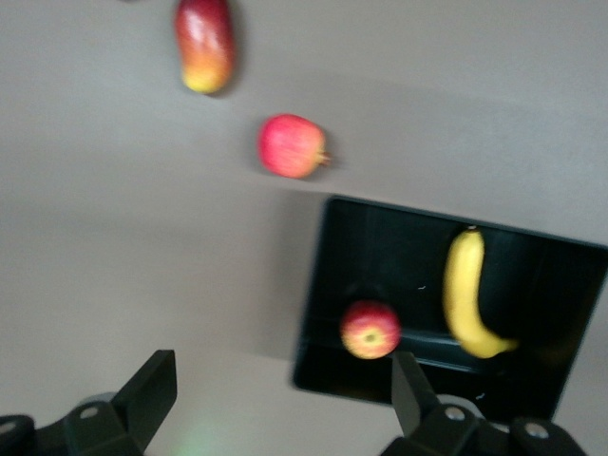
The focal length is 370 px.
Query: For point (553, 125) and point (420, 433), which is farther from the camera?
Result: point (553, 125)
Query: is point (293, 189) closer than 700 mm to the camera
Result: yes
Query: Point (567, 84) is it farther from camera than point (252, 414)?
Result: no
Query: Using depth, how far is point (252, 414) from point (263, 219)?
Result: 314 mm
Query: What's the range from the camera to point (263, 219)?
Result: 505 mm
